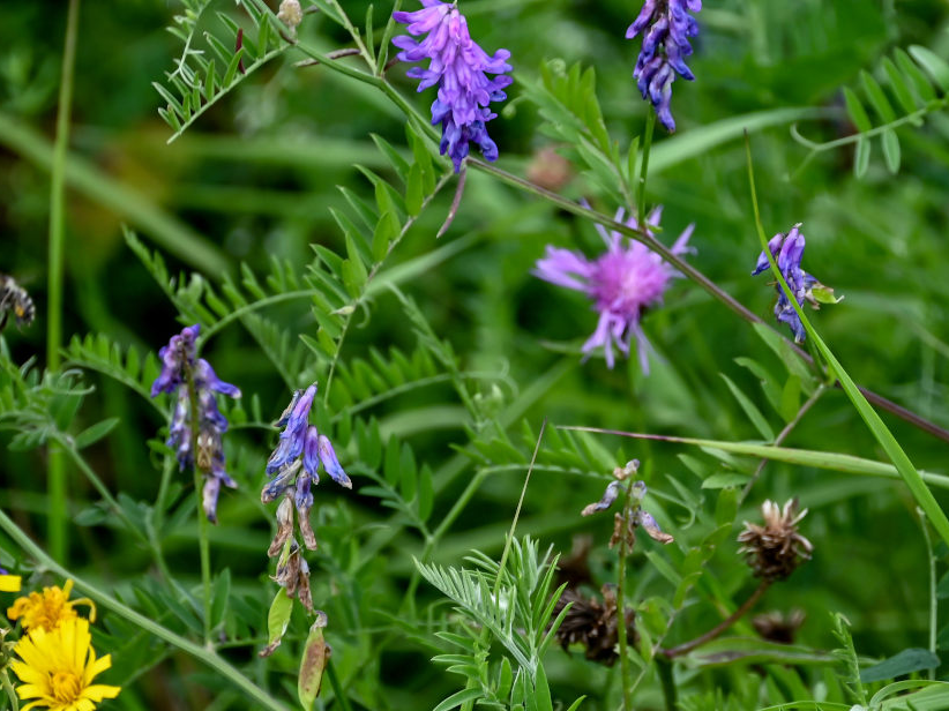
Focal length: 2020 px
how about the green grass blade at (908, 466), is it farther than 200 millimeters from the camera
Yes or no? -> yes
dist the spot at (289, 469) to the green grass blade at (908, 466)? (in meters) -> approximately 0.115 meters
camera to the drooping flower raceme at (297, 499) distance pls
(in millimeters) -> approximately 359 millimeters
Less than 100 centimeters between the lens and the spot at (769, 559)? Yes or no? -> yes
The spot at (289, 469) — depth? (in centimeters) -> approximately 35.8 centimeters
